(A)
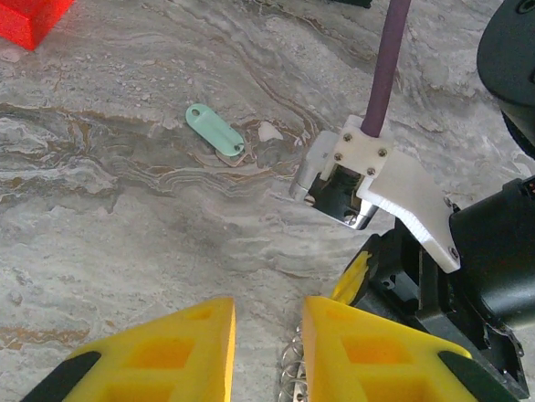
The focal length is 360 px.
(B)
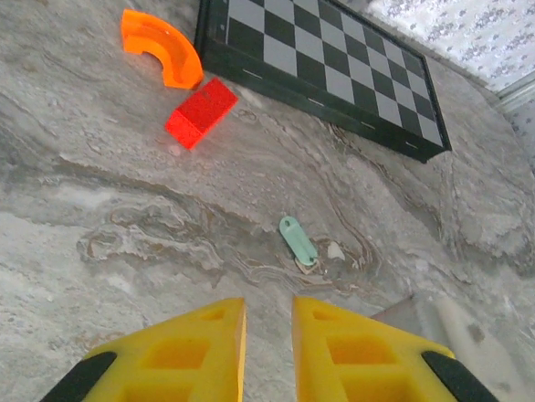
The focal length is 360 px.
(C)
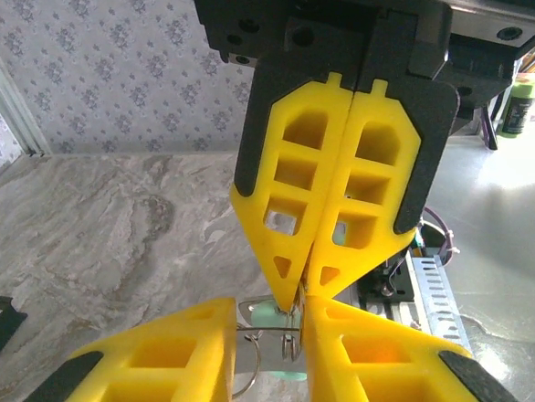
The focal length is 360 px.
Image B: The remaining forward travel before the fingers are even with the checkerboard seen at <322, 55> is 36 centimeters.
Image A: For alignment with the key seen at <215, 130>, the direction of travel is left.
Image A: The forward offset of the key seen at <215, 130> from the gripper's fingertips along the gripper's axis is 18 centimeters.
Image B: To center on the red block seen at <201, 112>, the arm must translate left.
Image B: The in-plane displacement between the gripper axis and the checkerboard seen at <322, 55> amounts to 6 centimeters to the right and 3 centimeters up.
